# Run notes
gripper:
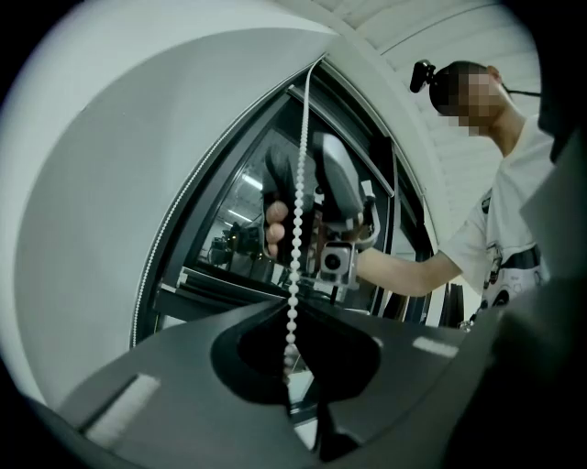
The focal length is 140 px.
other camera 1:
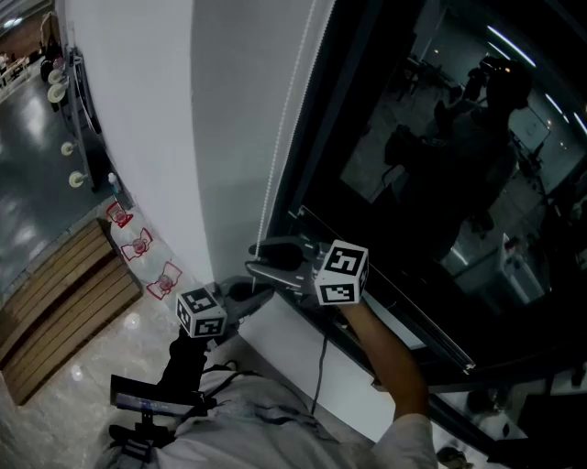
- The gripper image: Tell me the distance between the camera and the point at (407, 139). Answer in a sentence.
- The range from the camera to the point at (407, 139) is 844 mm.
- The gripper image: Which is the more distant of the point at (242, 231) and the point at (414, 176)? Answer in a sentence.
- Of the pair the point at (242, 231) and the point at (414, 176), the one farther out is the point at (414, 176).
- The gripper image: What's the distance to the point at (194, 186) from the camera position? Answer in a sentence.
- The point at (194, 186) is at a depth of 217 mm.
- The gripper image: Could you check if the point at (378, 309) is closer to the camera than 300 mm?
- No
